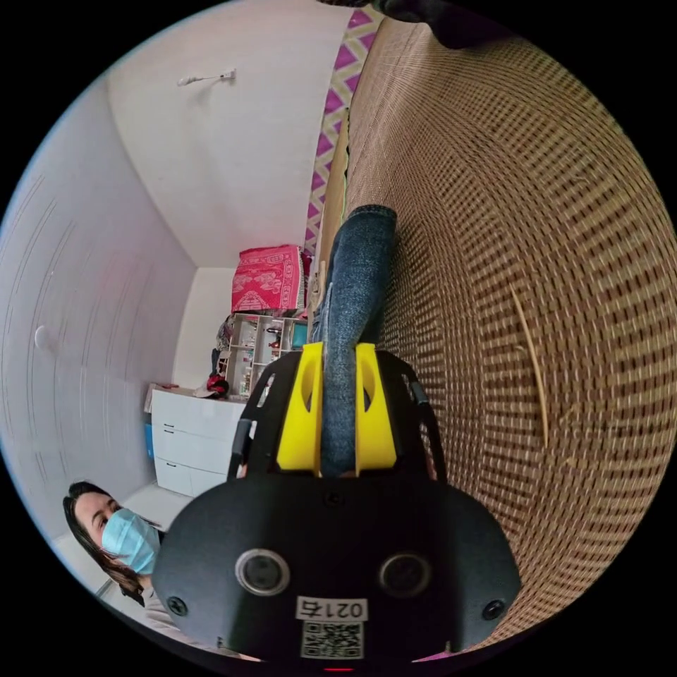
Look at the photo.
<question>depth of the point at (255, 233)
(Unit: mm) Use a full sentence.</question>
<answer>From the lens, the point at (255, 233) is about 2038 millimetres away.</answer>
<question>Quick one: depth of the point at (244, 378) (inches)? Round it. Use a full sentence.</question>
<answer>From the viewpoint of this photo, the point at (244, 378) is 97 inches away.</answer>
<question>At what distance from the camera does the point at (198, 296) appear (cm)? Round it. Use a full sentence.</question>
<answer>Along the camera's viewing axis, the point at (198, 296) is 258 centimetres out.</answer>
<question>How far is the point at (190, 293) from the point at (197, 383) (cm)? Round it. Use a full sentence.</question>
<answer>The actual distance between the point at (190, 293) and the point at (197, 383) is close to 140 centimetres.</answer>
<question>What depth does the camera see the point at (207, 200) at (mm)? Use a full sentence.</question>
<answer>Measured from the camera, the point at (207, 200) is 1459 millimetres away.</answer>
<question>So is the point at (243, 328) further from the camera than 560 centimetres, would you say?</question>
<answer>no</answer>
